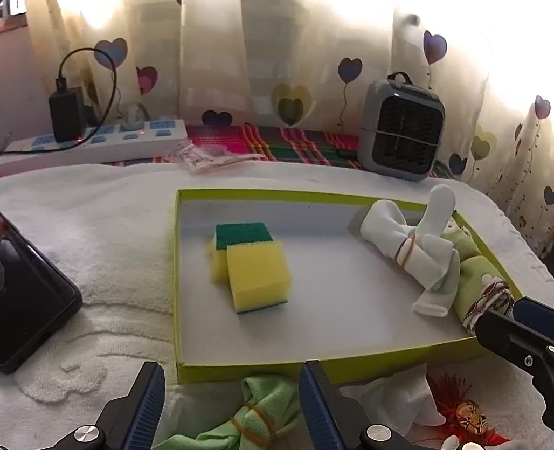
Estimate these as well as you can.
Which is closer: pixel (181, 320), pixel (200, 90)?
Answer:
pixel (181, 320)
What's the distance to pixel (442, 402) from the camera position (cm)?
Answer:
16.8 cm
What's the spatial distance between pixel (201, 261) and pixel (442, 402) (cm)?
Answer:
18.9 cm
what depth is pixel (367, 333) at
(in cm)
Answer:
20.4 cm
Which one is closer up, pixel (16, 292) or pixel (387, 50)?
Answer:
pixel (16, 292)
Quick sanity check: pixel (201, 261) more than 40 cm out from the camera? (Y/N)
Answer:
N
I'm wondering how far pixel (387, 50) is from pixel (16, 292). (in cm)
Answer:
55.4 cm
